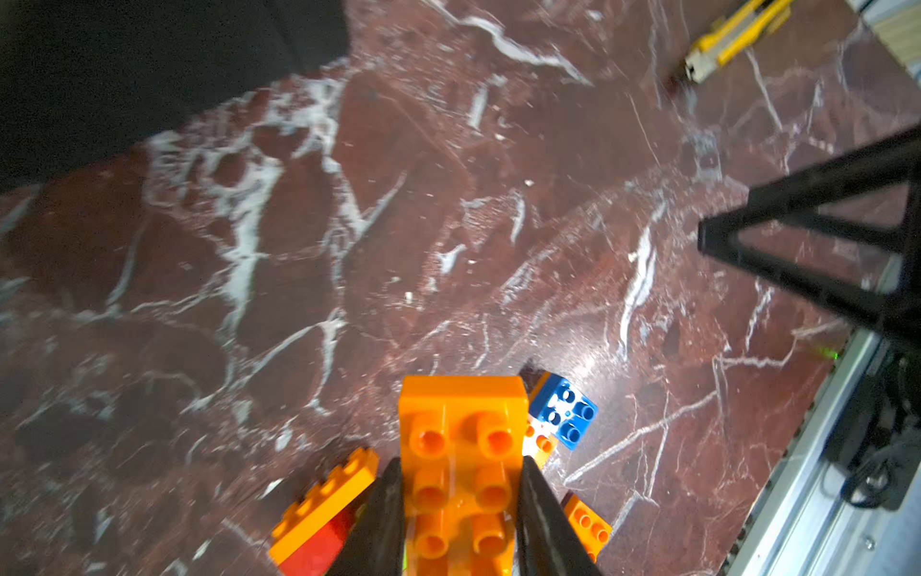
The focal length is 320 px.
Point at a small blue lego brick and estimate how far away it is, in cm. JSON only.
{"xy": [561, 406], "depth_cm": 21.0}
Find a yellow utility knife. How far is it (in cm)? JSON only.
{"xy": [737, 30], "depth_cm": 27.7}
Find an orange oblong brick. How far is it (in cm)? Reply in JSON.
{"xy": [308, 514], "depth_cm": 18.0}
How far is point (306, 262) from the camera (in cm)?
22.1
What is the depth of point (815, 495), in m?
0.264
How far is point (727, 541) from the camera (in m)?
0.253
